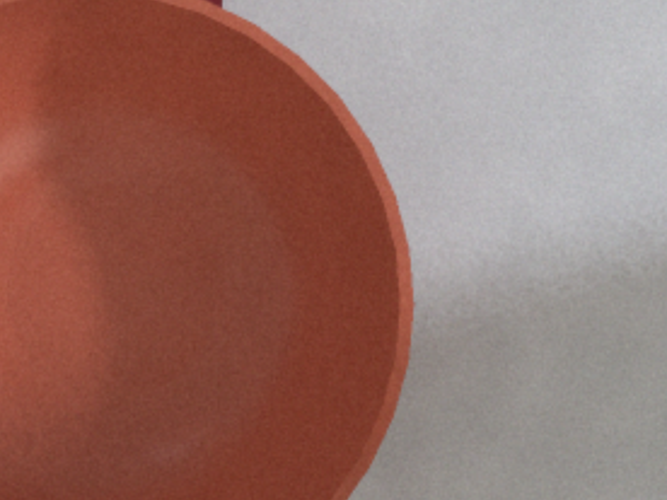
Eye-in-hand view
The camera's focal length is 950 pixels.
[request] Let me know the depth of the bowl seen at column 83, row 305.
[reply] 0.243 meters
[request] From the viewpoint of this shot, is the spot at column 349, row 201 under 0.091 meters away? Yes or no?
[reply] no
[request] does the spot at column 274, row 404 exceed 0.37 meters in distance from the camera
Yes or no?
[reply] no
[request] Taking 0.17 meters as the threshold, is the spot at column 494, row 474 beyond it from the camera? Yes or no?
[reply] yes
